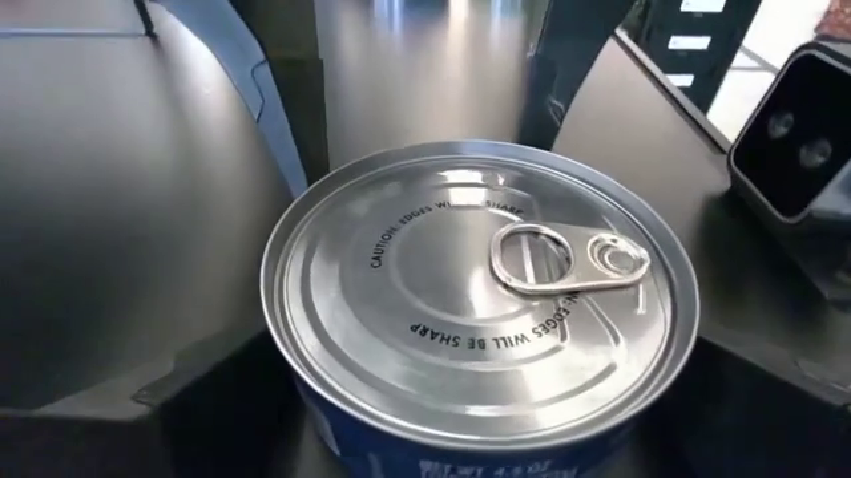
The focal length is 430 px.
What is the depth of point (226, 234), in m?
0.150
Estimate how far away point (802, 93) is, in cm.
14.1
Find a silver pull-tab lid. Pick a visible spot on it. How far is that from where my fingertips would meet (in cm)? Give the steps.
Where the fingertips would meet: at (469, 318), depth ≈ 11.0 cm
Silver pull-tab lid: at (607, 259), depth ≈ 8.4 cm
Ahead = object depth - fingertip depth = 8.4 - 11.0 = -2.6 cm
Right of the fingertips ≈ 2.5 cm
Down from the fingertips ≈ -1.6 cm
Straight-line distance = √(ahead² + right² + down²) = √((-2.6)² + 2.5² + (-1.6)²) = 3.9 cm
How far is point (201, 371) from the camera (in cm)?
6.8
